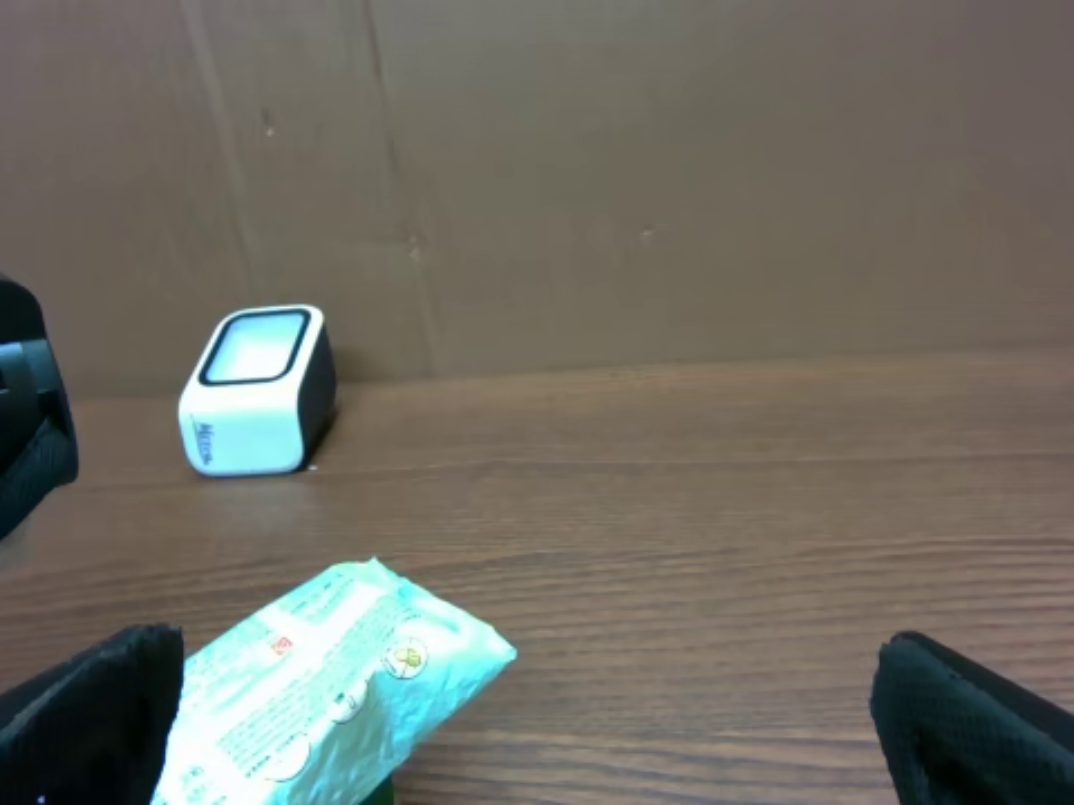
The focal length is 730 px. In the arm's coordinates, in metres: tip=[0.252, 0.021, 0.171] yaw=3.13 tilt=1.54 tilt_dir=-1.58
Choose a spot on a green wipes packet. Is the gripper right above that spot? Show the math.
Green wipes packet: pixel (345, 669)
Spot straight below the gripper: below the image
Error right in the image ≈ -0.059 m
Error up in the image ≈ 0.073 m
Image right, in the arm's axes = (cos(yaw), sin(yaw)) = (cos(3.13), sin(3.13)) = (-1.000, 0.012)
Image up, in the arm's axes = (-sin(yaw), cos(yaw)) = (-0.012, -1.000)
Move = error right × image right + error up × image up = -0.059 × (-1.000, 0.012) + 0.073 × (-0.012, -1.000) = (0.058, -0.074) m
Goal = tip + move = (0.252, 0.021) + (0.058, -0.074) = (0.310, -0.053) m
Distance to move = √(0.058² + (-0.074)²) = 0.094 m
Lined up (within 0.02 m)? 0.094 ≥ 0.02, so no
